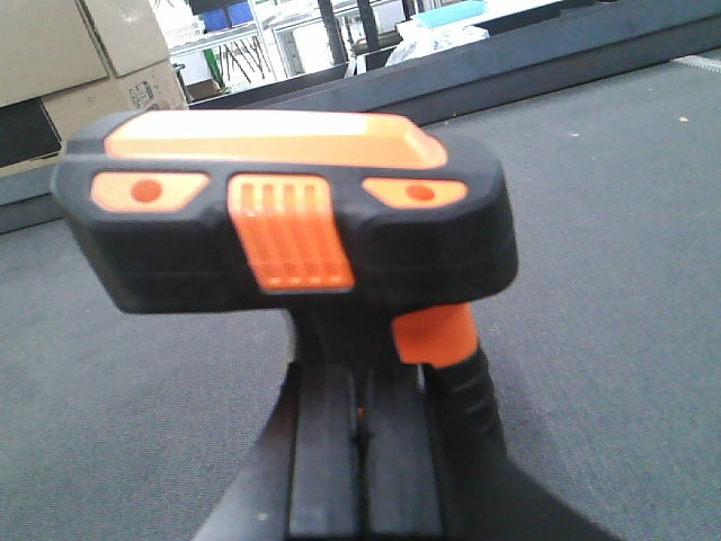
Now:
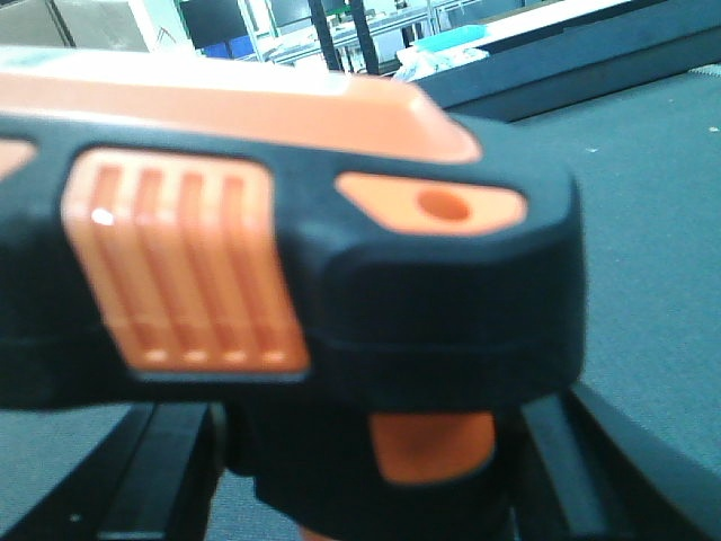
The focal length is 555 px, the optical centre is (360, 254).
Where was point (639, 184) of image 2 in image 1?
[611, 168]
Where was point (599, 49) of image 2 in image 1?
[588, 37]
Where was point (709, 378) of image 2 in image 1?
[646, 331]
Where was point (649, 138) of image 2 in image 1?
[626, 125]
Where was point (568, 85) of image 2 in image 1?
[557, 71]
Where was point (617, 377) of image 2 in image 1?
[574, 329]
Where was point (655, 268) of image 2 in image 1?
[615, 242]
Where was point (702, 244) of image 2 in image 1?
[658, 222]
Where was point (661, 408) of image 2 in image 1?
[606, 354]
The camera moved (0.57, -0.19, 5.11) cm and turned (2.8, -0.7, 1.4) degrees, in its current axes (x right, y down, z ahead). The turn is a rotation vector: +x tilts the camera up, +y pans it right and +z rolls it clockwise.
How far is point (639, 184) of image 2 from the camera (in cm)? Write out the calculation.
Match in image 1: (611, 168)
Lens distortion: small
Without the rotation = (611, 168) rotated by (-2.8, 0.7, -1.4) degrees = (616, 189)
Shift in x = 616 - 639 = -23 px
Pixels from centre = 616 - 360 = 256 px
Depth = (focal length * move right - pixels from centre * move ahead) / shift = (555 * 0.57 - 256 * 5.11) / (-23) = (316.35 - 1308.16) / (-23) = -991.81 / (-23) = 43.1 cm
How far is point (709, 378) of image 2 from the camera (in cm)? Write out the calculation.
Match in image 1: (646, 331)
Lens distortion: small
Without the rotation = (646, 331) rotated by (-2.8, 0.7, -1.4) degrees = (659, 352)
Shift in x = 659 - 709 = -50 px
Pixels from centre = 659 - 360 = 299 px
Depth = (focal length * move right - pixels from centre * move ahead) / shift = (555 * 0.57 - 299 * 5.11) / (-50) = (316.35 - 1527.89) / (-50) = -1211.54 / (-50) = 24.2 cm
